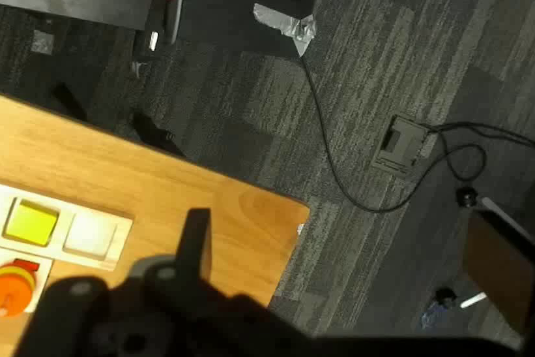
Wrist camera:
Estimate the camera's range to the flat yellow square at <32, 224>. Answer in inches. Around 16.0 in
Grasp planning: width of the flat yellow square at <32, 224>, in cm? Around 3.8 cm
